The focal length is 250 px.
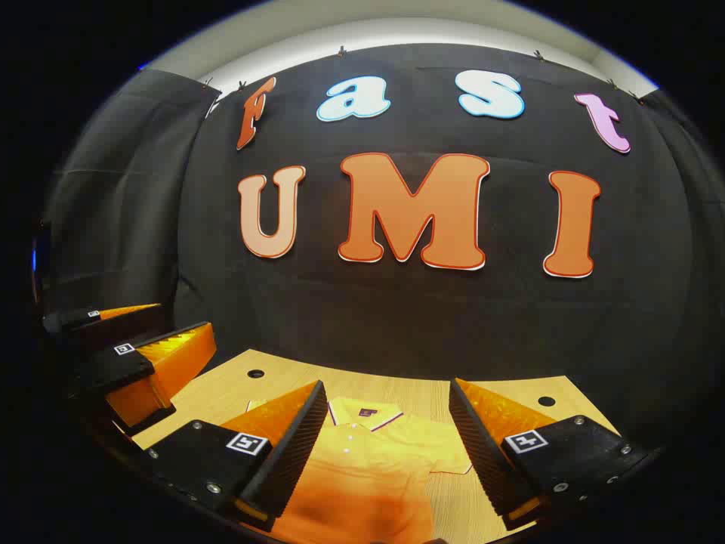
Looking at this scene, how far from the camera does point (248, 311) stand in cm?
73.1

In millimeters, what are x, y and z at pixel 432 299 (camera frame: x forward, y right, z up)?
(567, 169, -76)

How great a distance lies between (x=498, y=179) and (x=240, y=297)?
82.2 centimetres

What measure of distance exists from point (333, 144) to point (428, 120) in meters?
0.254

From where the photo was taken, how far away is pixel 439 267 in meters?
0.543

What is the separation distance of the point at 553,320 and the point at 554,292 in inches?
3.54

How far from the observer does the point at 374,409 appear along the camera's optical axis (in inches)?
18.53

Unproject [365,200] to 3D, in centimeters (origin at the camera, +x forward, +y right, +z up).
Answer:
(55.6, 0.4, 19.3)

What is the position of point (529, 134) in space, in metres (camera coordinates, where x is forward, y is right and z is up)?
(0.395, 0.394, 0.393)

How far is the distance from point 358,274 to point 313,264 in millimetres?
129

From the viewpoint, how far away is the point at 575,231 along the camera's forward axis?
409 mm

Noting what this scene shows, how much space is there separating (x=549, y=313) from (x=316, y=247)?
2.120ft

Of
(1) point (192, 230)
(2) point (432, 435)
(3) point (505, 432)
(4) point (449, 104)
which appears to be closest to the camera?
(3) point (505, 432)

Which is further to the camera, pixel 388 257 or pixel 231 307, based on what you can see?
pixel 231 307

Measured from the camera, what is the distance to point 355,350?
26.48 inches

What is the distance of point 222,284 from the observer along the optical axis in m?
0.695

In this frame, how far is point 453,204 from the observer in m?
0.497

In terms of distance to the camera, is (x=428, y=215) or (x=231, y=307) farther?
(x=231, y=307)

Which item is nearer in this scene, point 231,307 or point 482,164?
point 482,164

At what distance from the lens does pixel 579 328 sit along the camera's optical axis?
45.0cm

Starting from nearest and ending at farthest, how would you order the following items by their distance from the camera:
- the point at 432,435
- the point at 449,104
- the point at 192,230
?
the point at 432,435 < the point at 449,104 < the point at 192,230

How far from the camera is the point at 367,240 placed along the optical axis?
0.578m

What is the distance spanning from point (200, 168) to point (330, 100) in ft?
1.619
